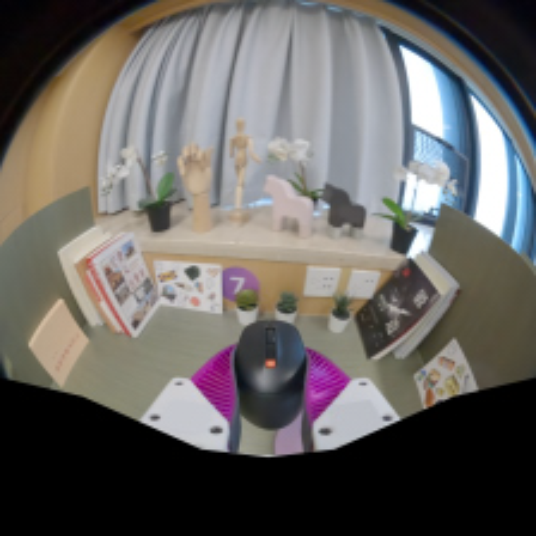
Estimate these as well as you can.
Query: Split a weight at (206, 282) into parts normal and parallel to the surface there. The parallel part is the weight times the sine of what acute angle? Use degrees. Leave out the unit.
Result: 80
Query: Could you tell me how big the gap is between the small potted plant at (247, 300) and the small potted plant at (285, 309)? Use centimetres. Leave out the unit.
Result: 4.8
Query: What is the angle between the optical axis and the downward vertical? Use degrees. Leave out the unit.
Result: 60
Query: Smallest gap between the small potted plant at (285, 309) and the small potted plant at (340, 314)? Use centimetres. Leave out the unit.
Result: 9.0
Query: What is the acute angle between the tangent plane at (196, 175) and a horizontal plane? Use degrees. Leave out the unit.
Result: 83
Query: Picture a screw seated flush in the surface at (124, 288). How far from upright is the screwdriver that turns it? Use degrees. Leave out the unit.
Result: 78
